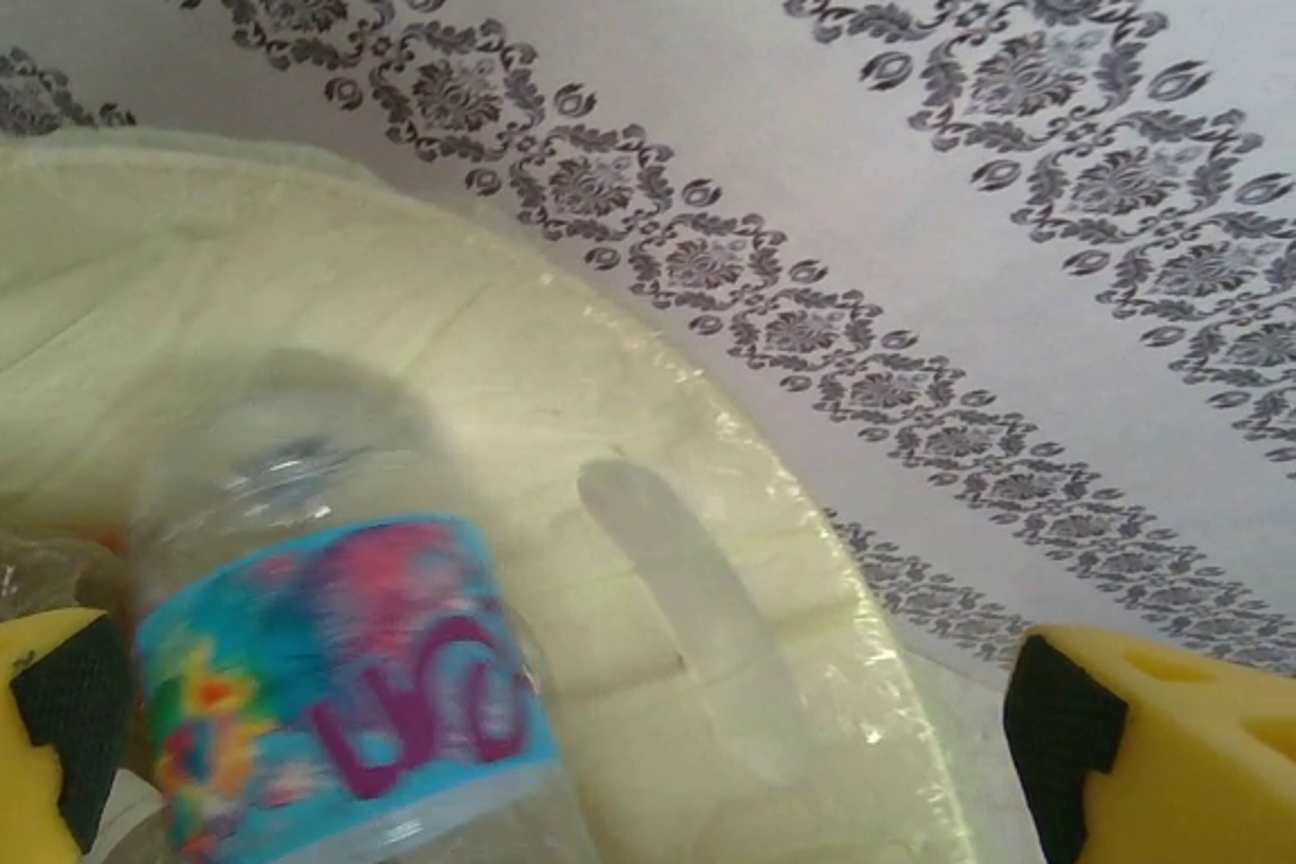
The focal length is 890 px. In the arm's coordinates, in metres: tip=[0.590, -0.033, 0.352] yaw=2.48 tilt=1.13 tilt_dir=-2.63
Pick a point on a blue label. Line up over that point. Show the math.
Blue label: pixel (340, 691)
Where the gripper would land: (294, 718)
Error right in the image ≈ 0.006 m
Error up in the image ≈ 0.005 m
Image right, in the arm's axes = (cos(yaw), sin(yaw)) = (cos(2.48), sin(2.48)) = (-0.789, 0.614)
Image up, in the arm's axes = (-sin(yaw), cos(yaw)) = (-0.614, -0.789)
Move = error right × image right + error up × image up = 0.006 × (-0.789, 0.614) + 0.005 × (-0.614, -0.789) = (-0.008, 0.000) m
New position = tip + move = (0.590, -0.033) + (-0.008, 0.000) = (0.582, -0.033) m
Distance to move = √((-0.008)² + 0.000²) = 0.008 m
Lined up already (within 0.02 m)? 0.008 < 0.02, so yes
